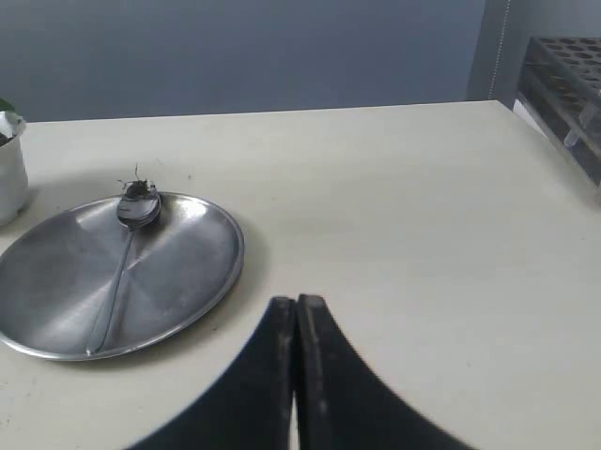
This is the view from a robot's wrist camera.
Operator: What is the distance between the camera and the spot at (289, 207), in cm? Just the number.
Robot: 47.5
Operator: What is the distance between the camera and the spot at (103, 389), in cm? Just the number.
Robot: 30.8
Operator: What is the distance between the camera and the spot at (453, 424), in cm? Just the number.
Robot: 28.4
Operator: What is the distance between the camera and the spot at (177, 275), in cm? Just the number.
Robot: 38.8
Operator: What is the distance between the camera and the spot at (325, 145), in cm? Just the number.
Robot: 58.7
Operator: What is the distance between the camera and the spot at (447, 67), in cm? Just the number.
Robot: 94.8
